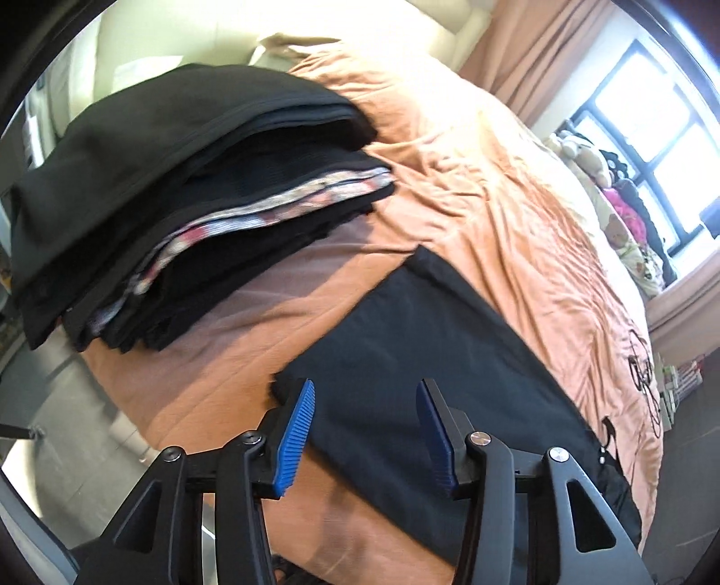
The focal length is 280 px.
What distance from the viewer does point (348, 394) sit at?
0.656 ft

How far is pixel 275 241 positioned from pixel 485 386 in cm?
23.3

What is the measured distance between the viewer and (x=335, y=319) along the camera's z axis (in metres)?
0.23

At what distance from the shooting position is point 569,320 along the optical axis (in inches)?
16.26

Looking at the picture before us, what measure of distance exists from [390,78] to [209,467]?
0.54 metres

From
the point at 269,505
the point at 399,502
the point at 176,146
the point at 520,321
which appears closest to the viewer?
the point at 176,146

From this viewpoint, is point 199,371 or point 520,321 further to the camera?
point 520,321

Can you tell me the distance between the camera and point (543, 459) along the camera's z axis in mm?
65

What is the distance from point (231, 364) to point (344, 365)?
0.08 m

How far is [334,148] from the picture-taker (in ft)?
0.60

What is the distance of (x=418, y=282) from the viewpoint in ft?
0.91

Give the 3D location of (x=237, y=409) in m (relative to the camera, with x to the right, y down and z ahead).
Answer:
(-0.083, 0.066, 0.167)

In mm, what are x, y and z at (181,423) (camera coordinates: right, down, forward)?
(-119, 74, 146)

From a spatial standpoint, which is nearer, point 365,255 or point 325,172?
point 325,172

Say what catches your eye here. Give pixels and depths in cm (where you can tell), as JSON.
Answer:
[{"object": "floor", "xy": [54, 405]}, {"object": "orange bed cover", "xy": [517, 216], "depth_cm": 48.8}]

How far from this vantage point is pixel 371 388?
20.9cm

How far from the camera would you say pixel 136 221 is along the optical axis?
81 mm
